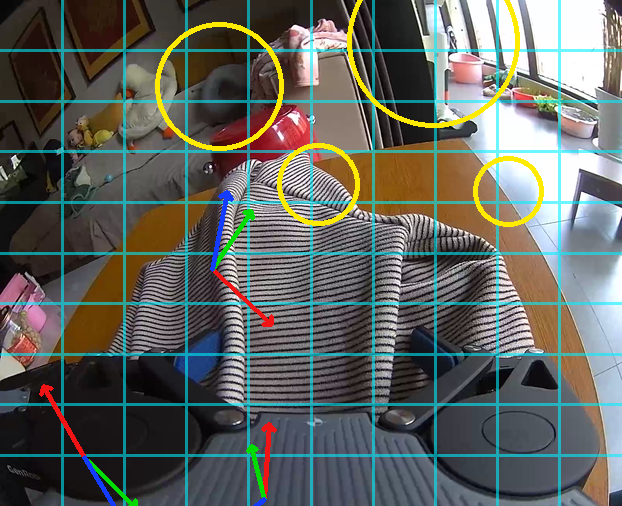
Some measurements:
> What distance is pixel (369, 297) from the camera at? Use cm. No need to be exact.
13 centimetres
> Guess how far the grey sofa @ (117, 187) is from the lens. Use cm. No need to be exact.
120 centimetres
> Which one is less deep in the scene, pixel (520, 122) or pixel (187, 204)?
Pixel (187, 204)
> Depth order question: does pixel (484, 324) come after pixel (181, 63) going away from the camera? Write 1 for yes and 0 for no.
0
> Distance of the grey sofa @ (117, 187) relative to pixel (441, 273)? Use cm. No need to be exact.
156 centimetres
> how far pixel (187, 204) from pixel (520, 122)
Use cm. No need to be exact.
216 centimetres
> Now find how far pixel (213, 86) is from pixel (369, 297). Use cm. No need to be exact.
148 centimetres
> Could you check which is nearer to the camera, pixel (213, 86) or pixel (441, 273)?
Pixel (441, 273)
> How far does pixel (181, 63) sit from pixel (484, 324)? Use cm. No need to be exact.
187 centimetres
